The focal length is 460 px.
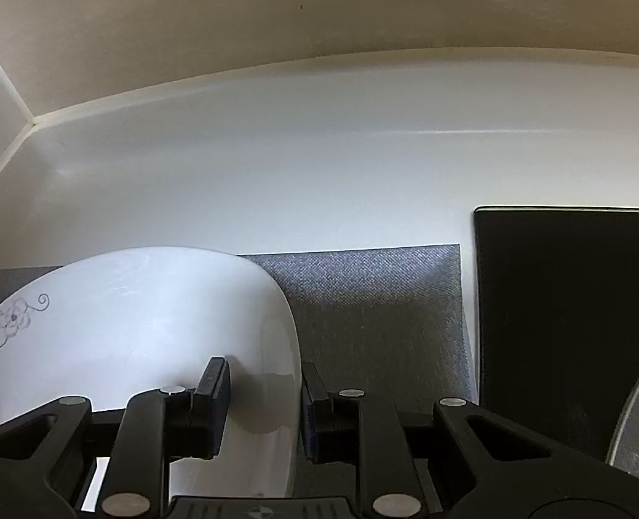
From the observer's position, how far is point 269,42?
0.276 metres

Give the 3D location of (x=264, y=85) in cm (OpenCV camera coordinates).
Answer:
(-3.5, -11.6, 29.1)

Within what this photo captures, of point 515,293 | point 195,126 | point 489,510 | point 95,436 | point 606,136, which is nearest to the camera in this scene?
point 489,510

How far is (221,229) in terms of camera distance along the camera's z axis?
0.273 metres

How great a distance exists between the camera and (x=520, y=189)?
248mm

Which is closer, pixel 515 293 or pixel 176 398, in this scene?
pixel 176 398

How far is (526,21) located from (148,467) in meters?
0.294

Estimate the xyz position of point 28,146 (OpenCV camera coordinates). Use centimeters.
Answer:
(-25.0, -10.1, 33.4)

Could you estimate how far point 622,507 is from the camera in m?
0.051

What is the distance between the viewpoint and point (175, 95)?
303 mm

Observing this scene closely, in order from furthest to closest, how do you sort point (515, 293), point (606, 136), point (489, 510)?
point (606, 136), point (515, 293), point (489, 510)

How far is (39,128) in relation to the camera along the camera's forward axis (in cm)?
33.5

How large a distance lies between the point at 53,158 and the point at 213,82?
17.5 cm

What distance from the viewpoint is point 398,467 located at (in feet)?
0.223

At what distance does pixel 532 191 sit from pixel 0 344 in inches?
11.27

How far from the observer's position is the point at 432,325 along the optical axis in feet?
0.659

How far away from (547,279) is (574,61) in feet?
0.490

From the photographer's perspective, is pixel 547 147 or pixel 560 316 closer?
pixel 560 316

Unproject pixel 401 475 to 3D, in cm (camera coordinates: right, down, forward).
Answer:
(1.3, 3.3, 6.6)

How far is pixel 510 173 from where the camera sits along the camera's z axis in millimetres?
257

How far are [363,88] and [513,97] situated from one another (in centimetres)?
9.8

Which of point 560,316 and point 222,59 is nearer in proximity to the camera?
point 560,316

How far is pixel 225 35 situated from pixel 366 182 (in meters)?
0.134
